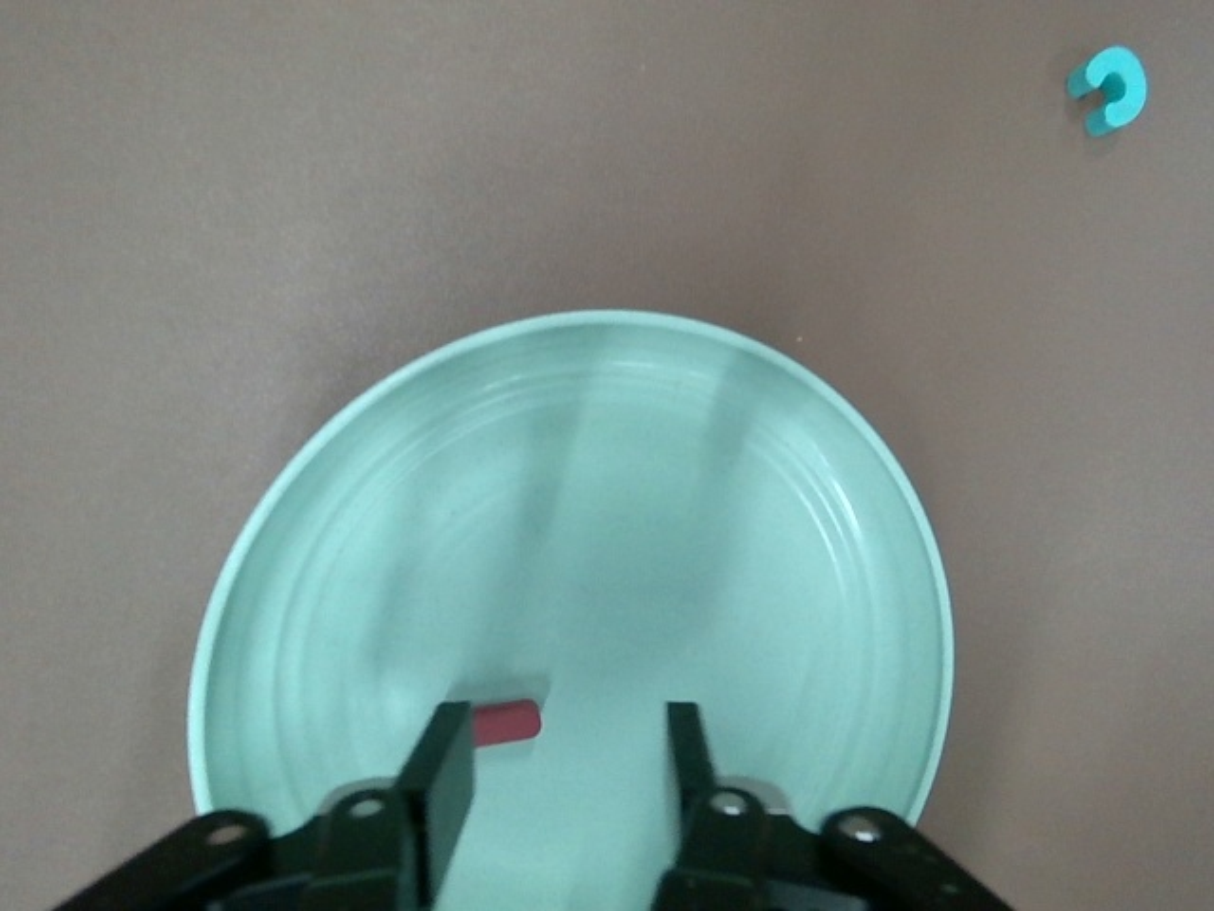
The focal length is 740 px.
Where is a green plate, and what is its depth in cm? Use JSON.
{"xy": [600, 517], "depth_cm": 20.2}
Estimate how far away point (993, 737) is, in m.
0.243
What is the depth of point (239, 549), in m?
0.162
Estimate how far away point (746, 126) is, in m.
0.213
